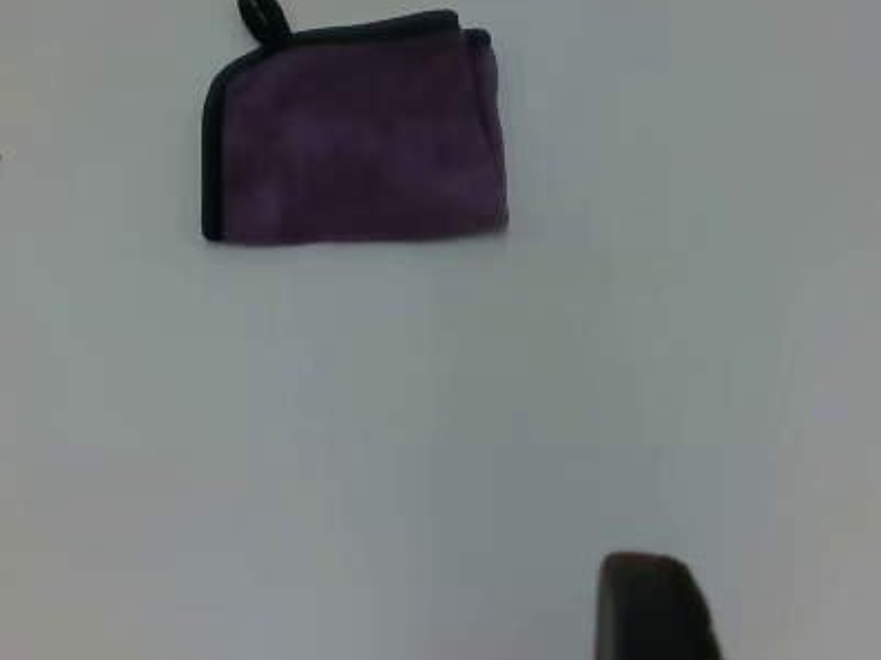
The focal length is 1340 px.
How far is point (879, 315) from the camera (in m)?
0.54
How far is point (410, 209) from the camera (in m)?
0.56
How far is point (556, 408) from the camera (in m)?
0.52
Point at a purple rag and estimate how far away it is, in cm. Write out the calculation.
Position in the image: (355, 133)
Opposite edges: (204, 117), (496, 117)
Size in pixels = 496 − 204 = 292 px
Real size ≈ 12.7 cm
Distance = focal length × real size / size in pixels = 1340 × 12.7 / 292 = 58.3 cm
